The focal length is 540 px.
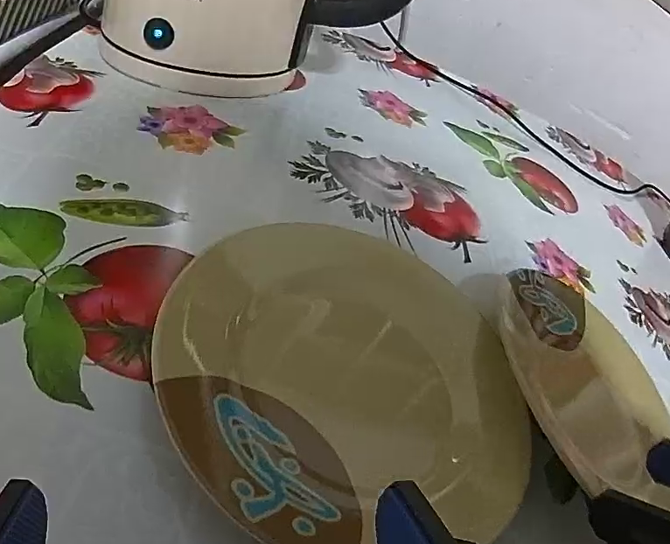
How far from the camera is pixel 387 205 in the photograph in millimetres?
300

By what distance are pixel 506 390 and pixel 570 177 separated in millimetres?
325

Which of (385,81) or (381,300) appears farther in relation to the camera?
(385,81)

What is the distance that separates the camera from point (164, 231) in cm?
22.5

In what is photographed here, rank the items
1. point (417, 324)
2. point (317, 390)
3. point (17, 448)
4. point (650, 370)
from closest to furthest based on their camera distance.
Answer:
point (17, 448), point (317, 390), point (417, 324), point (650, 370)

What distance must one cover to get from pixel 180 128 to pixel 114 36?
0.315 ft

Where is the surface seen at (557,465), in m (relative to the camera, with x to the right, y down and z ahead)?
(0.104, 0.081, 0.218)

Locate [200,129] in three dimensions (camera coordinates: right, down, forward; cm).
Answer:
(-7.2, -8.2, 29.2)

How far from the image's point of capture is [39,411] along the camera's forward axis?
0.491 feet

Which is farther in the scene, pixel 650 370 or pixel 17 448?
pixel 650 370

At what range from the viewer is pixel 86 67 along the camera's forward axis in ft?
1.020

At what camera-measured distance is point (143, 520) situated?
0.140 metres

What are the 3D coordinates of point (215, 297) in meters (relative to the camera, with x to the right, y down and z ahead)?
(-0.042, 0.009, 0.188)

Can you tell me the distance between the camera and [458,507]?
17.0 centimetres

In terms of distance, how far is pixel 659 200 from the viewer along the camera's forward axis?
0.564 meters

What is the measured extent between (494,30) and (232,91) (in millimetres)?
408

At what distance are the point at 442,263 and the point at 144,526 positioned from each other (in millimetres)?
199

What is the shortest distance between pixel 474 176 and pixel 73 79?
276 millimetres

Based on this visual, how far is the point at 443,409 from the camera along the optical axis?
20.4 cm

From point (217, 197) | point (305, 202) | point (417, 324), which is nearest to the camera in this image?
point (417, 324)

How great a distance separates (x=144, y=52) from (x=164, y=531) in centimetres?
28.0

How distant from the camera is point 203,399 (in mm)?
158
